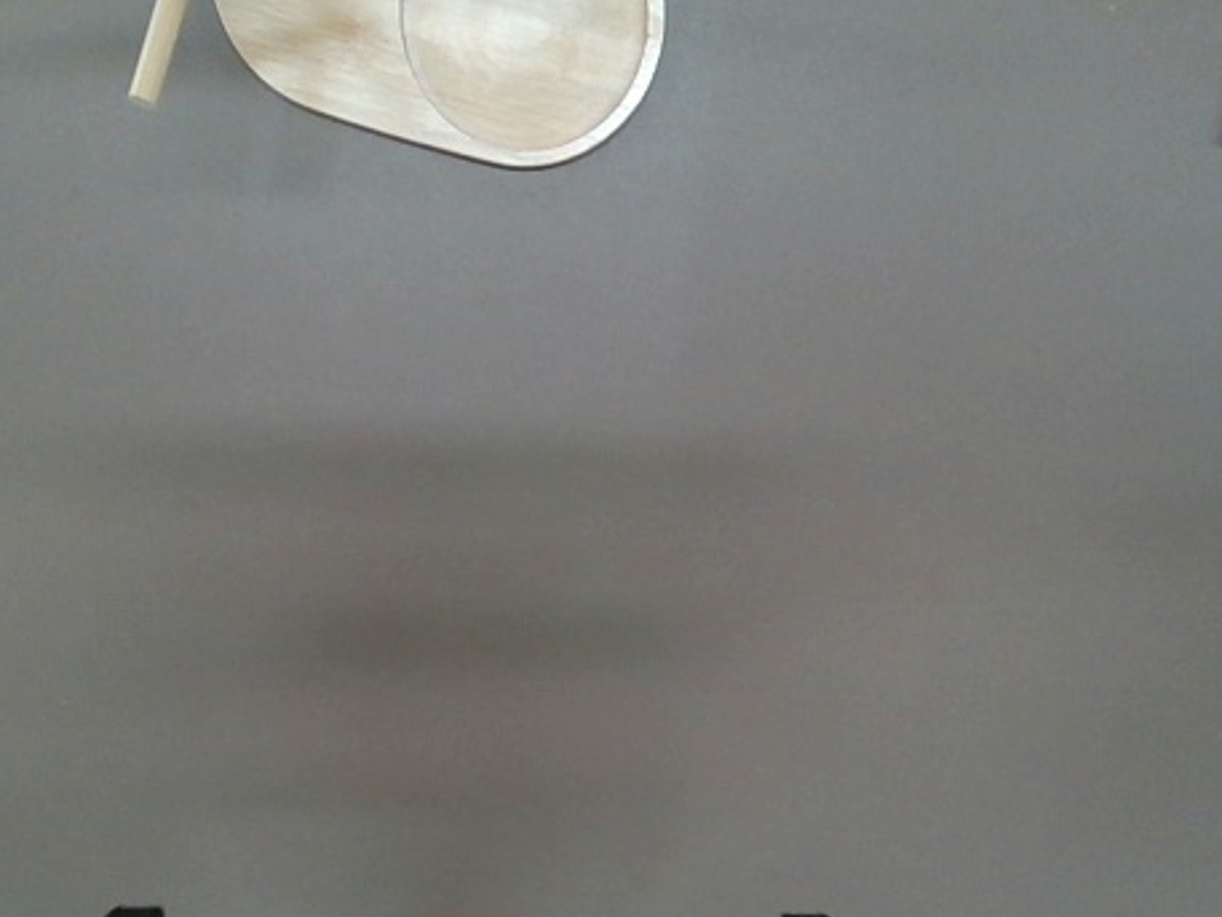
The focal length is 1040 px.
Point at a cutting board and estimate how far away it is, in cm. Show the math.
Location: (485, 22)
Edges: (225, 28), (661, 28)
Apparent size = 661 - 225 = 436 px
Physical size ≈ 21.2 cm
Distance from the camera = focal length · physical size / apparent size = 1040 · 21.2 / 436 = 50.6 cm
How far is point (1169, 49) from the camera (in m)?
0.52
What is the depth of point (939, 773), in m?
0.64
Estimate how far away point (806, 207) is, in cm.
53.9
